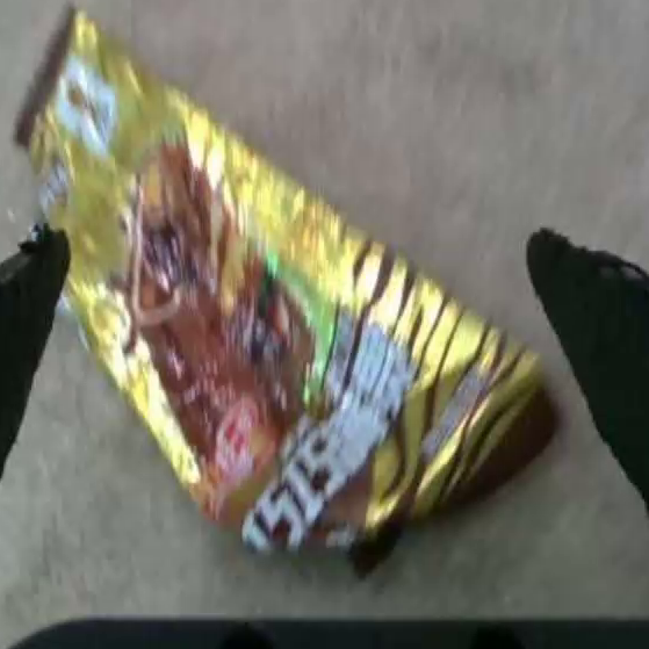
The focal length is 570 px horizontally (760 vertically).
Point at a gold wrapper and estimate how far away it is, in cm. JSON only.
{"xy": [318, 391], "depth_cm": 14.8}
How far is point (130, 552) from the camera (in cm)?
16.6
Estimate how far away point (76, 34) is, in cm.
22.6
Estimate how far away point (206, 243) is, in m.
0.178
